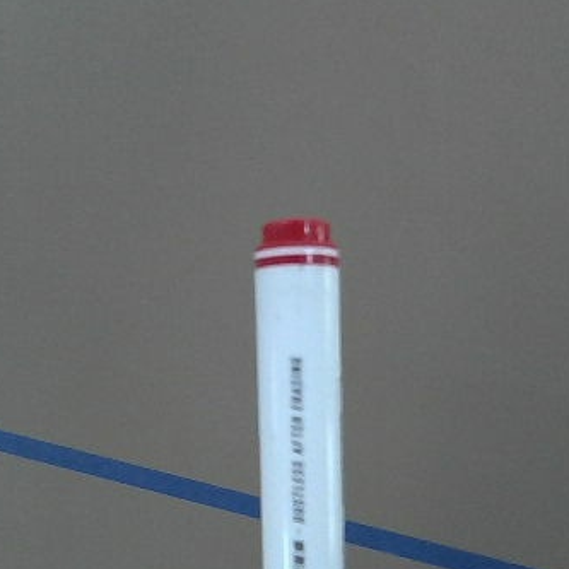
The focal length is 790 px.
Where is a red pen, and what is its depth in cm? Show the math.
Pixel: (299, 498)
Endpoints: (260, 495), (342, 494)
Span in pixels = sqrt((342 - 260)**2 + (495 - 494)**2) = 82 px
Physical span ~ 1.4 cm
Depth = focal length * physical span / span in pixels = 790 * 1.4 / 82 = 13.5 cm
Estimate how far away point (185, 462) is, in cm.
36.9
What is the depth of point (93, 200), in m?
0.37
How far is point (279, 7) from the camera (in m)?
0.36
